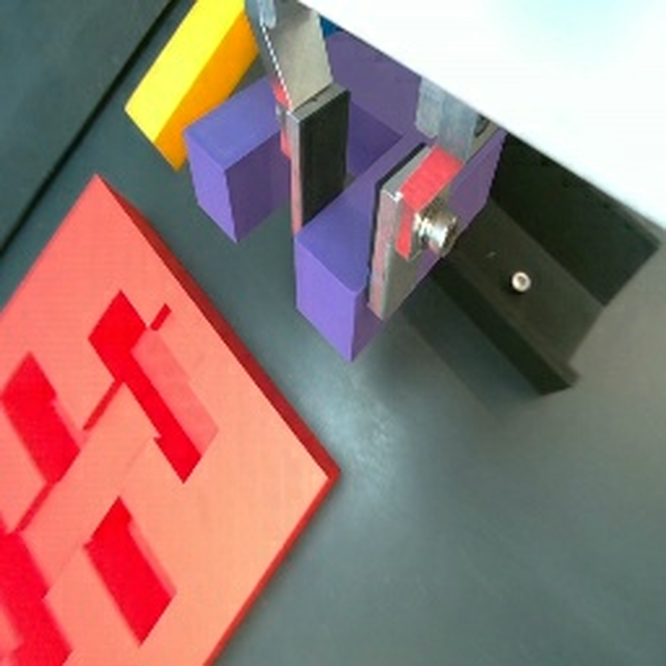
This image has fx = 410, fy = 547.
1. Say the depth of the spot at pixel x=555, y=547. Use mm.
That's 252 millimetres.
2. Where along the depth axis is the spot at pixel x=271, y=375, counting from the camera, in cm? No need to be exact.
The depth is 30 centimetres.
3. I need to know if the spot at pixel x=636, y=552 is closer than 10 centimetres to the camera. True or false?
false
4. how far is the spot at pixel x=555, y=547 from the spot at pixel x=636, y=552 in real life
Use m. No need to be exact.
Roughly 0.04 metres in a straight line.
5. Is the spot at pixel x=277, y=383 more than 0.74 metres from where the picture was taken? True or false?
false
